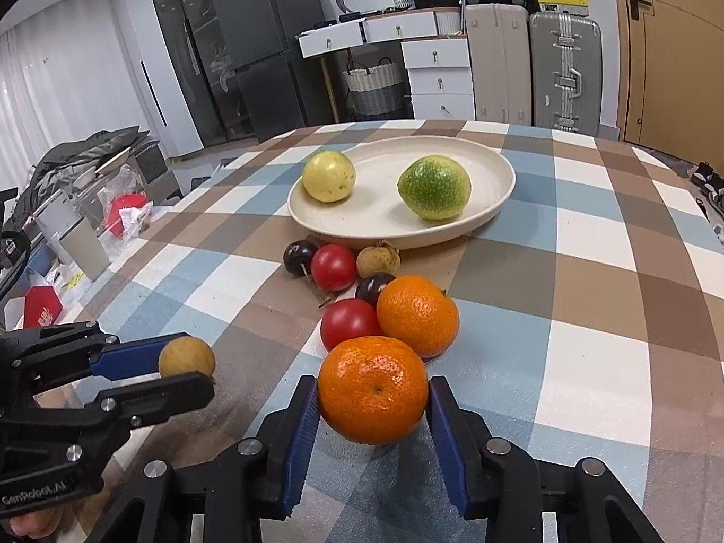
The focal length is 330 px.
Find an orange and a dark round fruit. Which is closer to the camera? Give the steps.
Orange: at (373, 383), depth ~ 10.6 cm
Dark round fruit: at (299, 253), depth ~ 21.8 cm
Comparison: 10.6 < 21.8
Closer: orange
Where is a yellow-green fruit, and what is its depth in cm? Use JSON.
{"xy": [329, 177], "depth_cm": 26.3}
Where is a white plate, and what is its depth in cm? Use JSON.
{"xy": [373, 215], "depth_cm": 26.4}
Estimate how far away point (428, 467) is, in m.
0.126
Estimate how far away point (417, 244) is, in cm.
20.5
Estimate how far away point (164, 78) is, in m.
1.951
